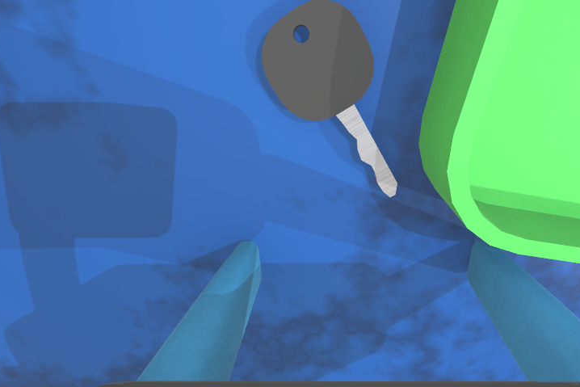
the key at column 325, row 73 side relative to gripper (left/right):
Left
